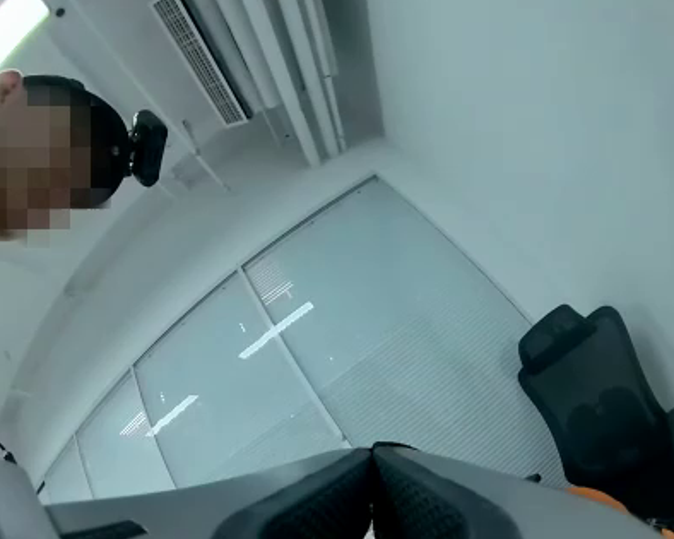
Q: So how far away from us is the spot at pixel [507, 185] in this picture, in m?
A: 1.09 m
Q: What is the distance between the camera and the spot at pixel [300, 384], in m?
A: 1.24 m
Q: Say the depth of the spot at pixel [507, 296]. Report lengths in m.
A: 1.18 m
